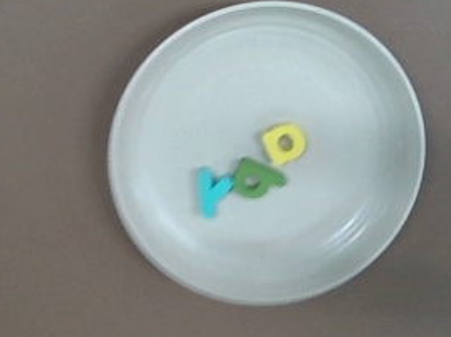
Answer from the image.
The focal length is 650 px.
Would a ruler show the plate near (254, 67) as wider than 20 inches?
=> No.
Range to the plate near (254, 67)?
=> The plate near (254, 67) has a depth from the camera of 16.1 inches.
